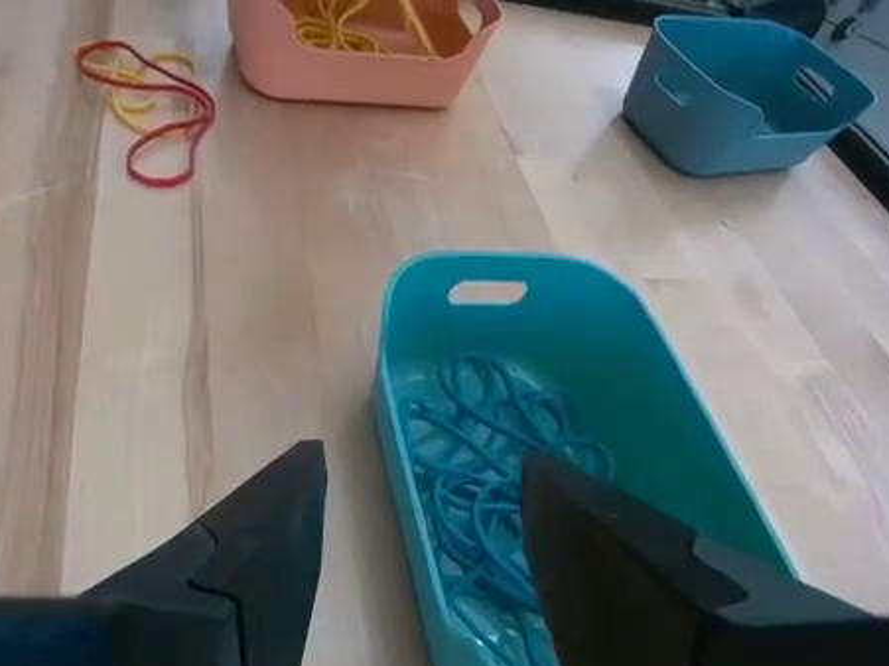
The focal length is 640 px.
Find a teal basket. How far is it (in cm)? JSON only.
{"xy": [576, 335], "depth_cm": 26.0}
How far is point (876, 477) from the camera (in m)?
0.300
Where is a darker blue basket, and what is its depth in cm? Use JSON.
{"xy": [744, 125], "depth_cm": 38.5}
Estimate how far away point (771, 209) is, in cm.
42.7
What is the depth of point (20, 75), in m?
0.326
